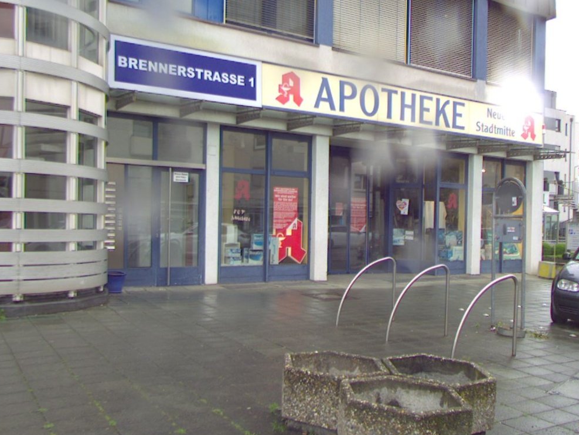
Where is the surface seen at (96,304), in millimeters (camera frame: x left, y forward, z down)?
(2731, 8196, 1194)

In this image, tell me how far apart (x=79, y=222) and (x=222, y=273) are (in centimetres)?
294

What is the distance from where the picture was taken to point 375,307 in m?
9.29

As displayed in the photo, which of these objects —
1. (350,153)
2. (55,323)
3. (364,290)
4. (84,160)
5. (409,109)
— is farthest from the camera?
(350,153)

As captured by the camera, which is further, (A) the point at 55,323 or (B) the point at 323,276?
(B) the point at 323,276

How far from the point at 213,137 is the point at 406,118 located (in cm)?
478

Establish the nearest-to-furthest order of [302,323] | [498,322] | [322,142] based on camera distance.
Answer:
[302,323] < [498,322] < [322,142]

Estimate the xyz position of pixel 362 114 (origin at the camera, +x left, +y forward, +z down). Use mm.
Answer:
(-1607, 12867, -2170)

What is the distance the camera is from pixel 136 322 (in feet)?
23.7

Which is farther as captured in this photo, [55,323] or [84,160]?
[84,160]

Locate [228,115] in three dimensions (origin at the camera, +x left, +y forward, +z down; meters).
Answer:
(1.18, 11.28, -1.89)

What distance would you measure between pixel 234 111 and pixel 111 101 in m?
2.39

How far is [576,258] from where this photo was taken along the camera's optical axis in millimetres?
9084

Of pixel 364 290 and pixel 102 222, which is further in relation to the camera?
pixel 364 290

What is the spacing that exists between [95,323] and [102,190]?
3508 mm

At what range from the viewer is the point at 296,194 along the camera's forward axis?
40.6 feet

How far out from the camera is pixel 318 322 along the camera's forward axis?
764 centimetres

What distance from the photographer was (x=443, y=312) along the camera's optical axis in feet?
29.3

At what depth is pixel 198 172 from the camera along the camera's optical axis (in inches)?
450

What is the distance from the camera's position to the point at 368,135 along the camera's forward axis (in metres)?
13.1

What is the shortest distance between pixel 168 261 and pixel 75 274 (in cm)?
451

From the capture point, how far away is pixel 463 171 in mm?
15390

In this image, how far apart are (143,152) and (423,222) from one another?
7.24 meters
